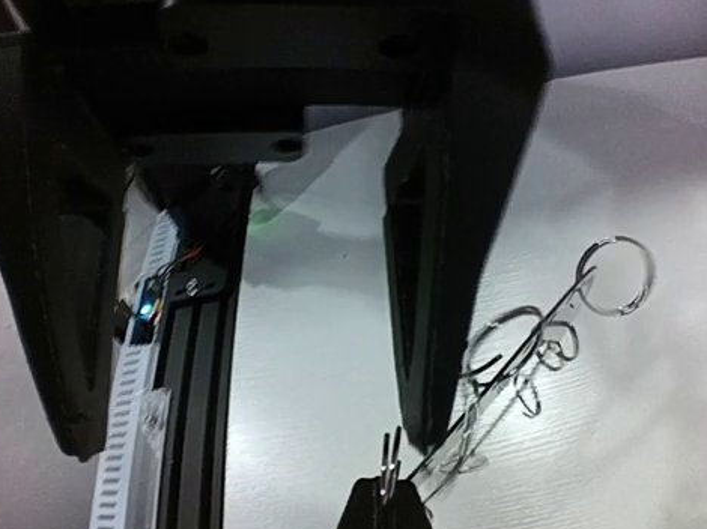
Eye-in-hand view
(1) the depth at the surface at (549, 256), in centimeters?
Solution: Roughly 42.5 cm.
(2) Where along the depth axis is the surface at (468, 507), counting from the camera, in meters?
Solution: Depth: 0.310 m.
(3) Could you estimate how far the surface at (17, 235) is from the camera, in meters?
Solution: Looks like 0.077 m.
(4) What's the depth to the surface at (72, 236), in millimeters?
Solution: Approximately 112 mm.
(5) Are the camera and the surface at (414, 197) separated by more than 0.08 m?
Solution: yes
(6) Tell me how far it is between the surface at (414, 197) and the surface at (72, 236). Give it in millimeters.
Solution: About 84 mm apart.
